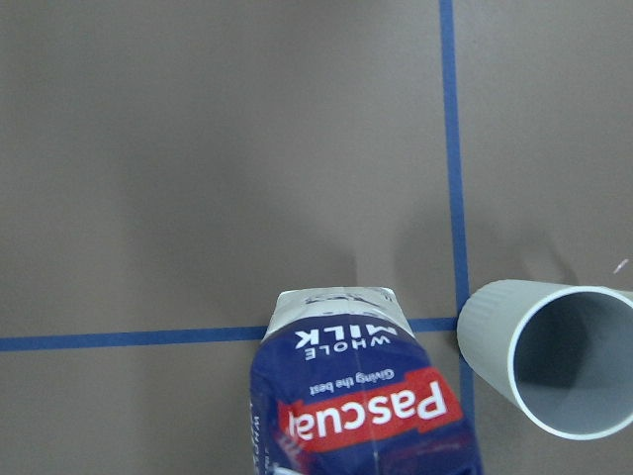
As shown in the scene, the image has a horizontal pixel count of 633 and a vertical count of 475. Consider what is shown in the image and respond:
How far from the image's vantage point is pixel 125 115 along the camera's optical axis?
0.326 metres

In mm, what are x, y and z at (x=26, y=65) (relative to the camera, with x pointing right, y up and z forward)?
(-207, 124, 325)

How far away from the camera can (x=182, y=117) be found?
12.86 inches

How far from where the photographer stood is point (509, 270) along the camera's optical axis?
0.332 m

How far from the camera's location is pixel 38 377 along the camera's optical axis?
0.323 meters

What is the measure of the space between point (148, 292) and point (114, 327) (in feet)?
0.112

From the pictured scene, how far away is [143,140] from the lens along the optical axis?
1.070 feet

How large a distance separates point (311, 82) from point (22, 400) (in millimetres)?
304

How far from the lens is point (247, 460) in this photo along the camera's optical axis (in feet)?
1.068

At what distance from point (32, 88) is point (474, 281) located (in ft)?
1.128

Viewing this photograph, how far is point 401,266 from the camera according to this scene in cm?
33.0

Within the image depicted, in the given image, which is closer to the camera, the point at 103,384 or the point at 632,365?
the point at 632,365

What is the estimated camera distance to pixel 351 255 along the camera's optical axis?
329 millimetres

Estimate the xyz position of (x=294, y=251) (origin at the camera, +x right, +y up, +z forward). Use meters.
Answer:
(-0.016, -0.008, 0.328)

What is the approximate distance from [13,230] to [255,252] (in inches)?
6.76

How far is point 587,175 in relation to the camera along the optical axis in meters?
0.334

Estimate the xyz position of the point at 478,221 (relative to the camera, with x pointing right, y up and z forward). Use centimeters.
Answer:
(11.6, 1.4, 33.1)

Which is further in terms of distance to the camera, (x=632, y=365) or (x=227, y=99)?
(x=227, y=99)

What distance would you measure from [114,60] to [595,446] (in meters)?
0.443

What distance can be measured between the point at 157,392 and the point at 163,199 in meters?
0.136

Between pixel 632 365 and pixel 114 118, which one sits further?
pixel 114 118
